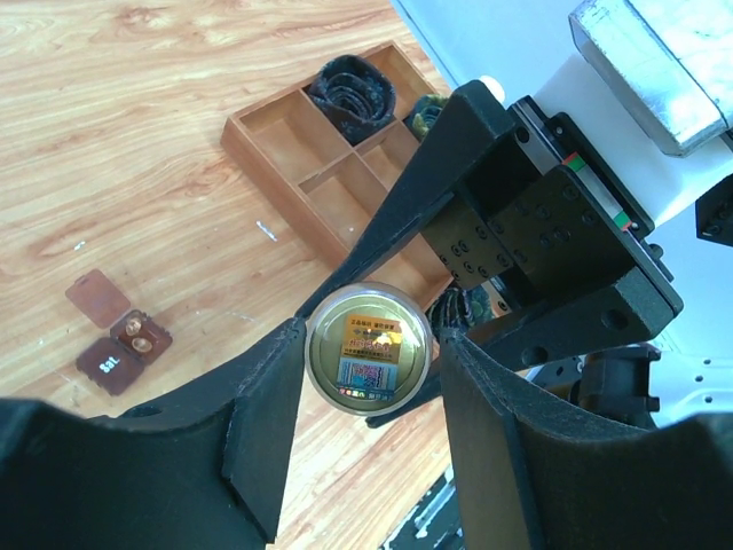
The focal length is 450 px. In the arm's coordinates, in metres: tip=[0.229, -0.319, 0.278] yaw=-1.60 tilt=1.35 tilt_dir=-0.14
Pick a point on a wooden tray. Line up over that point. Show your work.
Wooden tray: pixel (326, 186)
Going straight down, the gripper lands at: (371, 334)
Gap right in the image ≈ 0.062 m (as if seen from straight overhead; perspective puts the point's pixel left of the landing spot)
Gap up in the image ≈ 0.252 m
Image right, in the arm's axes = (cos(yaw), sin(yaw)) = (cos(-1.60), sin(-1.60)) = (-0.029, -1.000)
Image up, in the arm's axes = (-sin(yaw), cos(yaw)) = (1.000, -0.029)
Move = gap right × image right + gap up × image up = 0.062 × (-0.029, -1.000) + 0.252 × (1.000, -0.029) = (0.250, -0.069) m
Goal = tip + move = (0.229, -0.319) + (0.250, -0.069) = (0.479, -0.388) m
Distance to move = √(0.250² + (-0.069)²) = 0.259 m
Lined up already (within 0.02 m)? 0.259 ≥ 0.02, so no
